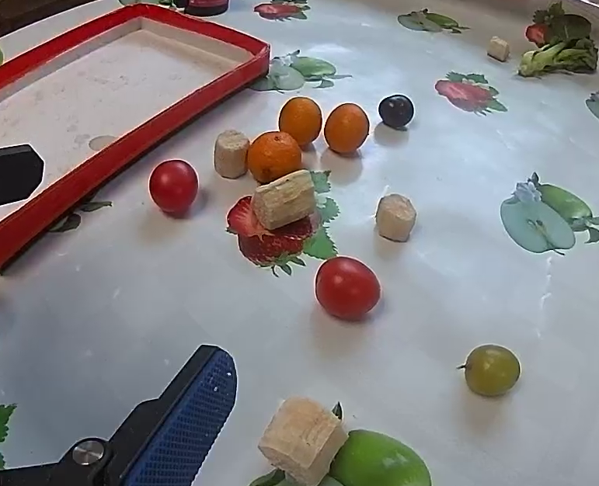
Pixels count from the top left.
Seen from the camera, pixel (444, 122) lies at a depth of 39cm.
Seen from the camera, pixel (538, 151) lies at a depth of 37cm.
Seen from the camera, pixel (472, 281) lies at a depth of 27cm.
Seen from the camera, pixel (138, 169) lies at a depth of 33cm.
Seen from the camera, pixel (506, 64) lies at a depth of 50cm.
